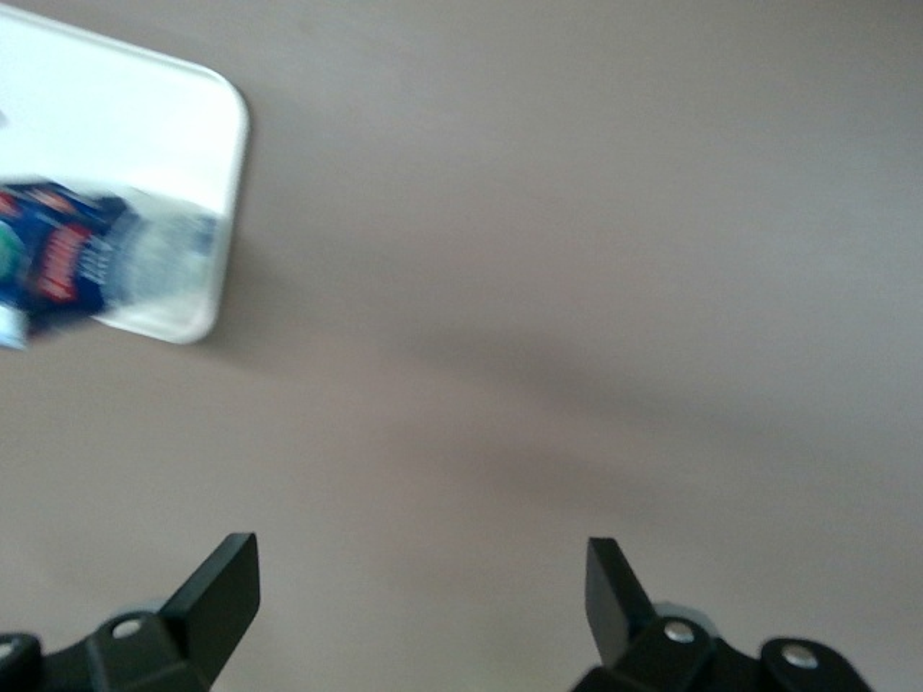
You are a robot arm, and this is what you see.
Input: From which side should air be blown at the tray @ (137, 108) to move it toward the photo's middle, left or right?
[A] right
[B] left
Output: B
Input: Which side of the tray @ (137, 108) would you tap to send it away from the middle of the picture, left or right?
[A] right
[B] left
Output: A
